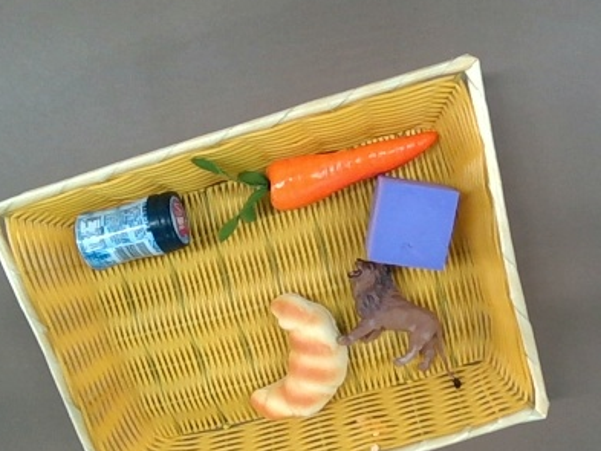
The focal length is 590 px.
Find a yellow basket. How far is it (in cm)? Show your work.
Position in the image: (35, 301)
Endpoints: (54, 372), (508, 235)
Size in pixels = sqrt((508 - 54)^2 + (372 - 235)^2) = 474 px
Real size: about 38.2 cm
Depth = focal length * real size / size in pixels = 590 * 38.2 / 474 = 47.5 cm
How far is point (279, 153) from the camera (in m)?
0.467
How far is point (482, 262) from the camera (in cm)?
48.7
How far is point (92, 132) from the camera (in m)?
0.492
